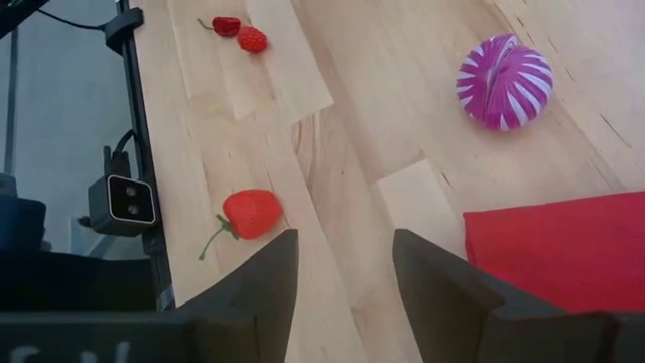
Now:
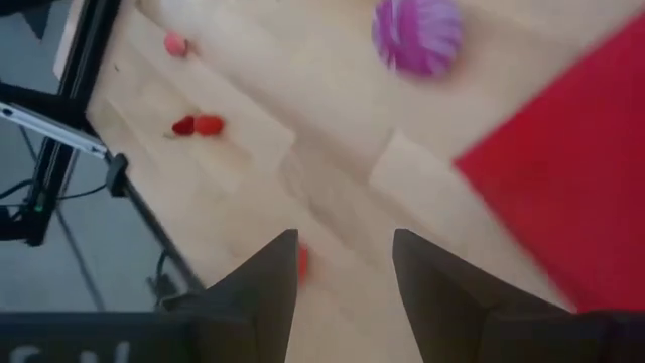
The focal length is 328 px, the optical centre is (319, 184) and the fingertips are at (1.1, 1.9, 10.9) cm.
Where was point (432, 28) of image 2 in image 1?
[521, 92]
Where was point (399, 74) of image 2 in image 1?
[463, 112]
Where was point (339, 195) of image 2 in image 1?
[341, 178]
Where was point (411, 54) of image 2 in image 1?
[492, 104]
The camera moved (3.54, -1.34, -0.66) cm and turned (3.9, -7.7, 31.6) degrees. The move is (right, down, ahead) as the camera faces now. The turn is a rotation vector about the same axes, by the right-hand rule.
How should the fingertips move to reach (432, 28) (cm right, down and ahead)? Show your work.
Same point in image 1: (521, 92)
Lens distortion: small
Corrected for the turn = (521, 92) rotated by (-3.9, 7.7, -31.6) degrees = (498, 0)
Parallax in x = 498 − 432 = 66 px
Pixels from centre = 498 − 319 = 179 px
Depth = (focal length × move right − pixels from centre × move ahead) / parallax = (328 × 3.54 − 179 × (-0.66)) / 66 = (1161.12 − (-118.14)) / 66 = 1279.26 / 66 = 19.4 cm
Right of the camera = (x − centre x) × depth / focal length = (432 − 319) × 19.4 / 328 = 6.7 cm
Down from the camera = (y − centre y) × depth / focal length = (28 − 184) × 19.4 / 328 = -9.2 cm
From the fingertips = (right, down, depth) − fingertips = (6.7, -9.2, 19.4) − (1.1, 1.9, 10.9) = (5.6, -11.1, 8.5) cm
Between the fingers? no
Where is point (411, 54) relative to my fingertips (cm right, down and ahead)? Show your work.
Same point in image 1: (492, 104)
Lens distortion: small
Corrected for the turn = (492, 104) rotated by (-3.9, 7.7, -31.6) degrees = (478, 27)
Parallax in x = 478 − 411 = 67 px
Pixels from centre = 478 − 319 = 159 px
Depth = (focal length × move right − pixels from centre × move ahead) / parallax = (328 × 3.54 − 159 × (-0.66)) / 67 = (1161.12 − (-104.94)) / 67 = 1266.06 / 67 = 18.9 cm
Right of the camera = (x − centre x) × depth / focal length = (411 − 319) × 18.9 / 328 = 5.3 cm
Down from the camera = (y − centre y) × depth / focal length = (54 − 184) × 18.9 / 328 = -7.5 cm
From the fingertips = (right, down, depth) − fingertips = (5.3, -7.5, 18.9) − (1.1, 1.9, 10.9) = (4.2, -9.4, 8.0) cm
Between the fingers? no
